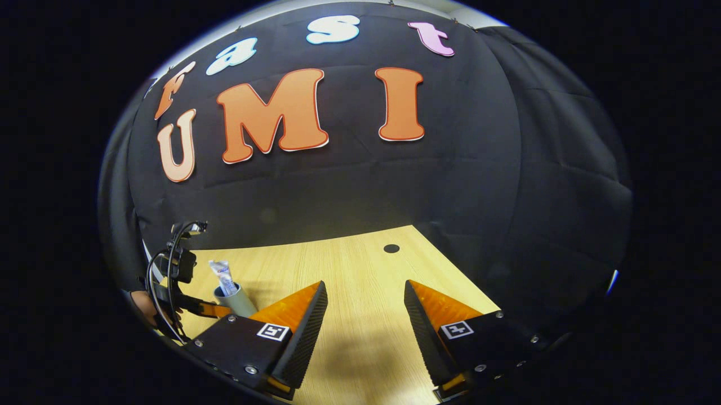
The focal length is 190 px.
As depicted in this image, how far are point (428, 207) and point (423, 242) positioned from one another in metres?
0.177

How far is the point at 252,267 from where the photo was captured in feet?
1.729

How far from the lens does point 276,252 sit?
0.618m

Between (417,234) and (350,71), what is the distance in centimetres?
69.4

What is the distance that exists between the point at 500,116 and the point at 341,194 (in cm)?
70.2

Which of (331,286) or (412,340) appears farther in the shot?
(331,286)

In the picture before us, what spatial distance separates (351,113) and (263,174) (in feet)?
1.206

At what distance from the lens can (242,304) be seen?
10.85 inches

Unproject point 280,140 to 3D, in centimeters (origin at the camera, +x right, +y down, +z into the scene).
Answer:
(-25.7, -24.0, 50.3)

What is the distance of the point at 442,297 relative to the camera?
10.3 cm

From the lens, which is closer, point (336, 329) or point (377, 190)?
point (336, 329)

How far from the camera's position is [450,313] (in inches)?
3.25

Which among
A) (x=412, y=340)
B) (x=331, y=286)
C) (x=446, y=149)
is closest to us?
(x=412, y=340)

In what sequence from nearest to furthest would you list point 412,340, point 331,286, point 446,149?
point 412,340
point 331,286
point 446,149

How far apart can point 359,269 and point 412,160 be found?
0.442 metres

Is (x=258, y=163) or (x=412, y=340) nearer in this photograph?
(x=412, y=340)

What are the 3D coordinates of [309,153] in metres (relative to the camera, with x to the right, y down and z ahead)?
(-0.165, -0.195, 0.539)

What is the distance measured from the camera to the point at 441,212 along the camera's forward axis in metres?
0.704

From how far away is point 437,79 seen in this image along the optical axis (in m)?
0.457

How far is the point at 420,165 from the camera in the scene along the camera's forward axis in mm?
606

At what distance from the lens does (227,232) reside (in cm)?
60.6

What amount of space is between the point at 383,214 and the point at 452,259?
0.478 metres

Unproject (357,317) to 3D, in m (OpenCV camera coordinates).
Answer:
(-0.008, 0.280, 0.335)
